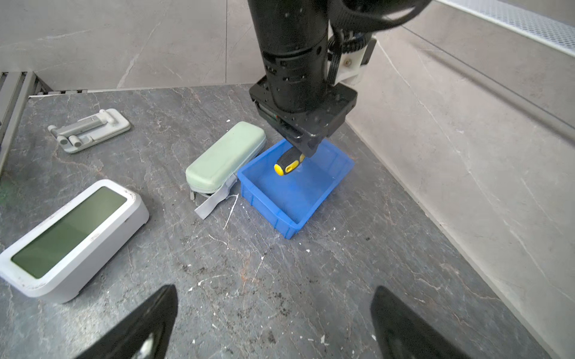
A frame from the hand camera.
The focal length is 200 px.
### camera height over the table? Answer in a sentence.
The camera is 0.32 meters above the table.

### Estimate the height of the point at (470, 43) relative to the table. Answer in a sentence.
Measured up from the table, the point at (470, 43) is at 0.25 meters.

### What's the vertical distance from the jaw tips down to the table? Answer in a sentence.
The fingertips are 0.21 meters off the table.

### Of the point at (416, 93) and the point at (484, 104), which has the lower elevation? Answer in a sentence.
The one that's lower is the point at (416, 93).

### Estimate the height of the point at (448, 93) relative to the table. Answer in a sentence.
Relative to the table, the height of the point at (448, 93) is 0.17 meters.

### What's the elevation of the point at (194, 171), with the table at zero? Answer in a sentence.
Measured up from the table, the point at (194, 171) is at 0.04 meters.

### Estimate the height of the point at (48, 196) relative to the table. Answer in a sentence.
Measured up from the table, the point at (48, 196) is at 0.00 meters.

